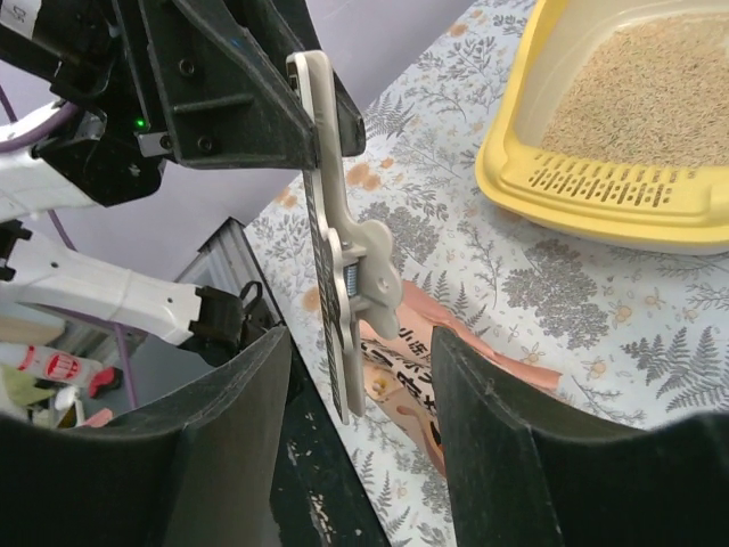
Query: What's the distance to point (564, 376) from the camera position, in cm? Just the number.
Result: 43.1
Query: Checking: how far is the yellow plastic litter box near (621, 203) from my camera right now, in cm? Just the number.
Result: 37.5
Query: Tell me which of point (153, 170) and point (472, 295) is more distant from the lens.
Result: point (472, 295)
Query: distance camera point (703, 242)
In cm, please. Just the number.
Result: 34.1
